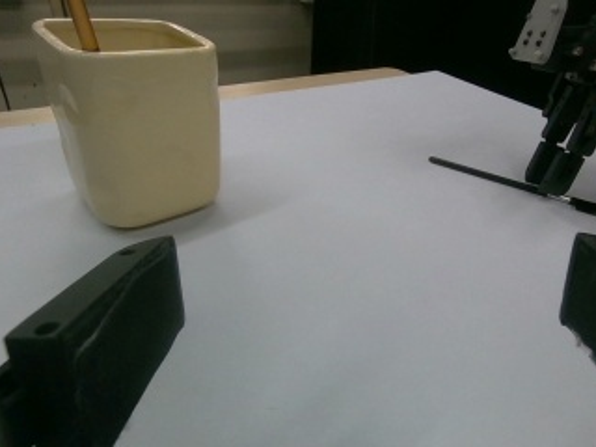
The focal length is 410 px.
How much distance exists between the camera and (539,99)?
1017 mm

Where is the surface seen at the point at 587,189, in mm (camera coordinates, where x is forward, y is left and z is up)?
(374, -286, 34)

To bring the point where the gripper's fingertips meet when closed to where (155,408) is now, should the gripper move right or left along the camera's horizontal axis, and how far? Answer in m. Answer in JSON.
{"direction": "left", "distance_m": 0.079}

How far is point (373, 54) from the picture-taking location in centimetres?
152.7

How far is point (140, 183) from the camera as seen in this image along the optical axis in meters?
0.25

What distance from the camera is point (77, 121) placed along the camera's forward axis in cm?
22.3

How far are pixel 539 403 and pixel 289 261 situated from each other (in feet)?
0.51

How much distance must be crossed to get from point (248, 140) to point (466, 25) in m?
1.05

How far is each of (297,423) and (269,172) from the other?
8.68 inches

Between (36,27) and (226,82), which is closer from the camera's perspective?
(36,27)

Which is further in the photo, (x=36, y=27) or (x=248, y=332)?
(x=36, y=27)

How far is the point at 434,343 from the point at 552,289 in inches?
4.14

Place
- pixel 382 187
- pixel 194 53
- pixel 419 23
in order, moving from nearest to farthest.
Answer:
pixel 194 53 < pixel 382 187 < pixel 419 23

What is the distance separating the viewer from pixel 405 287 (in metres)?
0.24

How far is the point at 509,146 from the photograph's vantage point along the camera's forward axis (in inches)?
17.49

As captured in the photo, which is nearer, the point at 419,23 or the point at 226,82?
the point at 419,23

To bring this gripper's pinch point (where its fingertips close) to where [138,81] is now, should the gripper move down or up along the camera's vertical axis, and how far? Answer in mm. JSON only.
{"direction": "up", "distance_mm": 81}

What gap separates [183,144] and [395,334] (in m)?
0.17

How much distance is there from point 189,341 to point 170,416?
38 mm

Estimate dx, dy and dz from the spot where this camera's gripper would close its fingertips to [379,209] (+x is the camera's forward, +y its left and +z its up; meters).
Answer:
(0.202, -0.045, 0.018)

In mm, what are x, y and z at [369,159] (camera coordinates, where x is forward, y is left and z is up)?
(387, -70, 62)

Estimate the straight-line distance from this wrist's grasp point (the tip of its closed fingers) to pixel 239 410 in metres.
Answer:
0.11

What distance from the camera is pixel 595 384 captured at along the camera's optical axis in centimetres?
19.6

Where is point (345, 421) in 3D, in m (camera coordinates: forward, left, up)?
(0.174, -0.021, -0.087)

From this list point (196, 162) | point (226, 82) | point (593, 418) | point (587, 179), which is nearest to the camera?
point (593, 418)

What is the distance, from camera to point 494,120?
513 millimetres

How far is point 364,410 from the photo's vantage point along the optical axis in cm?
17.9
